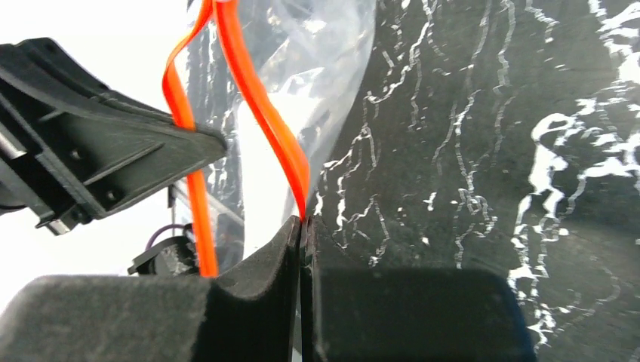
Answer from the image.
I need the depth offset of the spot at pixel x=180, y=274 relative to the spot at pixel x=374, y=66, please. [inches] Leave out the unit.
3.5
How far from the camera would you say the spot at pixel x=449, y=207 is? [inches] Leave out the unit.
10.2
which is deeper the spot at pixel x=481, y=77 or the spot at pixel x=389, y=140
spot at pixel x=389, y=140
Between the spot at pixel x=374, y=66 and the spot at pixel x=449, y=207, how far is it? [inches] Leave out the unit.
5.5
Which is farther away in this picture, the spot at pixel x=10, y=231 or the spot at pixel x=486, y=124?
spot at pixel x=10, y=231
If I drew a straight line from the spot at pixel x=180, y=274 to the spot at pixel x=10, y=231, how long would it be? [inches] Leave out the unit.
14.9
How distant is the spot at pixel x=486, y=124 from the spot at pixel x=481, y=77? [inches] Leave out the unit.
1.3
